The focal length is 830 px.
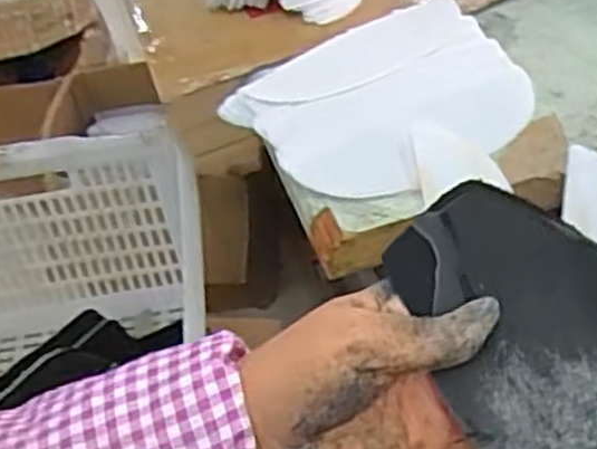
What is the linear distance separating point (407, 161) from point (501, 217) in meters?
0.305

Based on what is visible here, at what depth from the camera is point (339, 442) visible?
1.118 ft

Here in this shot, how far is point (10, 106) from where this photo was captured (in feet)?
5.249

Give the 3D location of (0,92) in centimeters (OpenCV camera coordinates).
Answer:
(-54.5, -24.7, 158.7)

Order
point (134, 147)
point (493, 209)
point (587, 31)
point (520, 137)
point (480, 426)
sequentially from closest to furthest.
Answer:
point (480, 426), point (493, 209), point (520, 137), point (587, 31), point (134, 147)

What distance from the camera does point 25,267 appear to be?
1040 millimetres

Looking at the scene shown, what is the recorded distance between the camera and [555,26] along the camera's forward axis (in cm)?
74.7

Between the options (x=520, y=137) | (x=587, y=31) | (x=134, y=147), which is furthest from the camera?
(x=134, y=147)

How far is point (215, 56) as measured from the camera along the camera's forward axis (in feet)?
2.528

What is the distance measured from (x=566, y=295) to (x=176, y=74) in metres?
0.549

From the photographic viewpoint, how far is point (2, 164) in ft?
3.100

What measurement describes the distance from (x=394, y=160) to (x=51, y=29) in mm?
1330

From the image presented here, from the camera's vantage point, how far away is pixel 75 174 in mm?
961

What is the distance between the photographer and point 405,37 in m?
0.710

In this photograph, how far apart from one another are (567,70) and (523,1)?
12.1 cm

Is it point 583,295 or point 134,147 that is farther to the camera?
point 134,147

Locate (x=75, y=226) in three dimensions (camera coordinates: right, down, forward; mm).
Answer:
(-258, 0, 1007)

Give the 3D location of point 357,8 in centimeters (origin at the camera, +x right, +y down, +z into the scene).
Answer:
(5.9, -21.6, 81.6)

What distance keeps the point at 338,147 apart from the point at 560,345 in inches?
14.60

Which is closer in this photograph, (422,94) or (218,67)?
(422,94)

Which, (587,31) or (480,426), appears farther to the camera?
(587,31)

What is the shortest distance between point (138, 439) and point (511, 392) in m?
0.146

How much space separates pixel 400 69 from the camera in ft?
2.241
